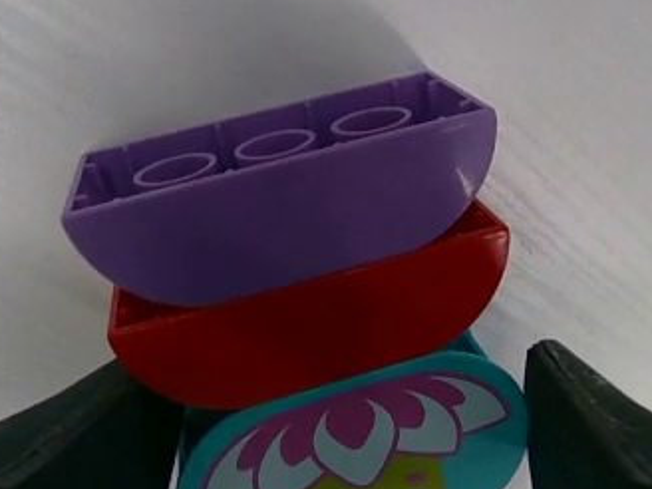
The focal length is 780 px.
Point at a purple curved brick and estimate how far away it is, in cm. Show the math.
Location: (267, 199)
Edges: (76, 247), (493, 145)
Size in the image = √((493 - 76)² + (247 - 145)²) = 429 px
Physical size ≈ 5.9 cm
Depth = focal length × physical size / size in the image = 780 × 5.9 / 429 = 10.7 cm
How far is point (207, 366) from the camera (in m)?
0.12
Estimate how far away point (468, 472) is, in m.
0.14
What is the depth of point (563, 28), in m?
0.14
